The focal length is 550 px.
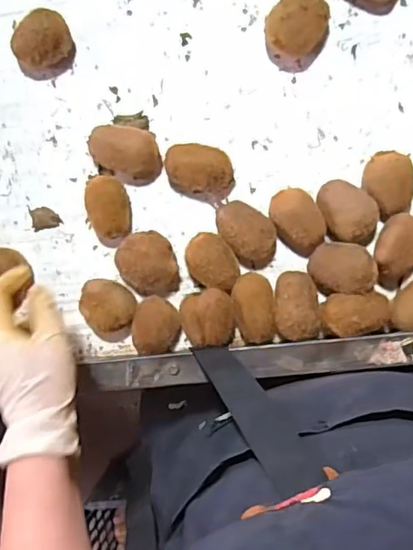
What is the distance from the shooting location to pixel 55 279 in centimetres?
54.3

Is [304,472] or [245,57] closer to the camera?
[304,472]

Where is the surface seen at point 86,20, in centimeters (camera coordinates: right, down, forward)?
(-11.4, -23.9, 55.2)

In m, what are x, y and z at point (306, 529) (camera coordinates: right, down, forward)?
(0.043, 0.109, 0.224)

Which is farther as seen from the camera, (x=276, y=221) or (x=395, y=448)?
(x=276, y=221)

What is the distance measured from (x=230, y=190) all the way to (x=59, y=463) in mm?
291

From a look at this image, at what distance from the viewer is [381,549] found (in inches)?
7.73

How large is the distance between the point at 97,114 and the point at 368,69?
0.26 meters

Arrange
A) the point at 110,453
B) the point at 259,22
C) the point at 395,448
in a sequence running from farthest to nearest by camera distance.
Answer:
the point at 110,453 → the point at 259,22 → the point at 395,448

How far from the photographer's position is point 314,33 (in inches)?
20.20

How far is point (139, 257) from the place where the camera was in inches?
19.68

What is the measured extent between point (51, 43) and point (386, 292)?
0.38m

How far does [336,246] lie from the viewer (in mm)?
497

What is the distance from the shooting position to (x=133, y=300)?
52.1 cm

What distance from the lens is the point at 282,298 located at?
19.24 inches

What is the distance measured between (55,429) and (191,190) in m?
0.25

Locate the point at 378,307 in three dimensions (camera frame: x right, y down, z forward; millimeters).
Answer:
(155, 30, 494)

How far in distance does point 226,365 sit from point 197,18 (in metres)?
0.33

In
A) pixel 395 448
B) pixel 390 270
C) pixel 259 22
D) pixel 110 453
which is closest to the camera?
pixel 395 448

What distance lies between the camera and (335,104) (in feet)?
1.74

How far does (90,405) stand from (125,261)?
2.552 feet

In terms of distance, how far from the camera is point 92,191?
514 millimetres

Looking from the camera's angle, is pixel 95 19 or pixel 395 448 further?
pixel 95 19
